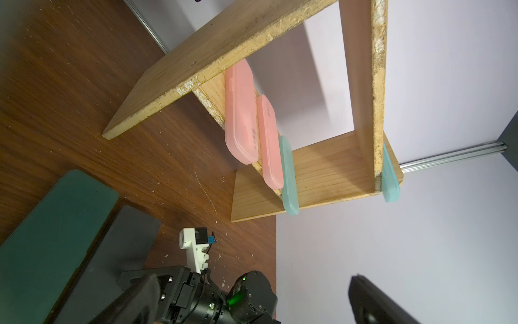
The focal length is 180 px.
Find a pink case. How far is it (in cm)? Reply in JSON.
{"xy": [270, 152], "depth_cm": 38.2}
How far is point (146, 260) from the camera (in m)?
0.338
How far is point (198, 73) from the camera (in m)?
0.228
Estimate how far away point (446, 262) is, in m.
0.616
